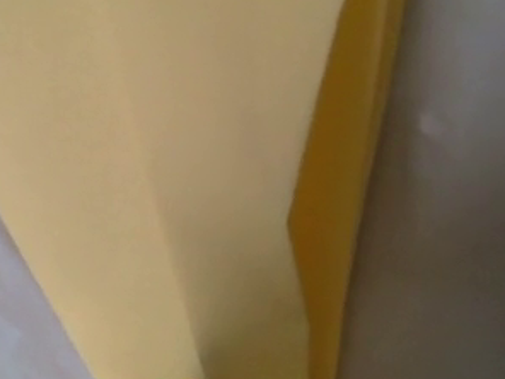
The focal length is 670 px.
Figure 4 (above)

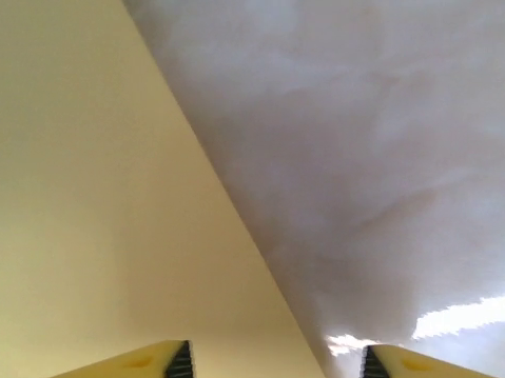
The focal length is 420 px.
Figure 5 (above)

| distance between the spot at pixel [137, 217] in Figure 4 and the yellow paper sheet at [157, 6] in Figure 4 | 29 mm |
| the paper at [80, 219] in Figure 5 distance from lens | 121 mm |
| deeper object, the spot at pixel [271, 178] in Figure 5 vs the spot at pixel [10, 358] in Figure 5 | the spot at pixel [10, 358] in Figure 5 |
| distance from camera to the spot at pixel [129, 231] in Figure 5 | 119 mm |
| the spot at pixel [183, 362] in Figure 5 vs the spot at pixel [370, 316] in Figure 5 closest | the spot at pixel [183, 362] in Figure 5 |
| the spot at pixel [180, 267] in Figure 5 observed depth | 118 mm |
